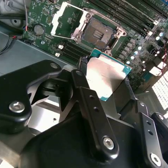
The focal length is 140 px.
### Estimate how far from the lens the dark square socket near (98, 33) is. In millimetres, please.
Approximately 290 mm

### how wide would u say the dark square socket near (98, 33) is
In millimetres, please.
Approximately 56 mm

